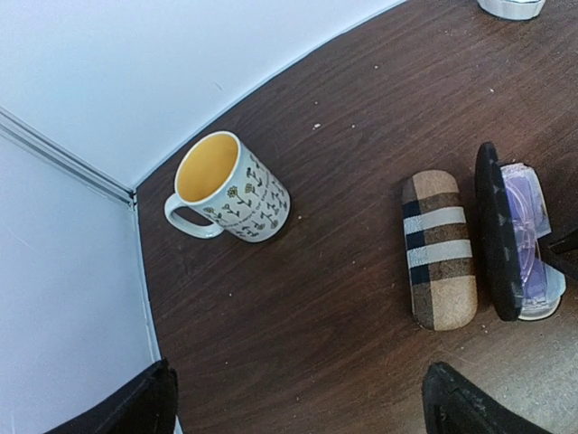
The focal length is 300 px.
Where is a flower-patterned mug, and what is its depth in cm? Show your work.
Position in the image: (203, 178)
Edges: (183, 158), (261, 241)
Size in the image = sqrt((261 - 183)**2 + (241 - 158)**2) = 114 px
Actual size ~ 13.4 cm
Distance from the camera = focal length * actual size / size in the image = 300 * 13.4 / 114 = 35.3 cm
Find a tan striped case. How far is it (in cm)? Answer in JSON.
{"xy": [440, 261], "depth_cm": 24.6}
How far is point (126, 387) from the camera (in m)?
0.070
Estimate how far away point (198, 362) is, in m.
0.356
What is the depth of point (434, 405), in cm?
8.2
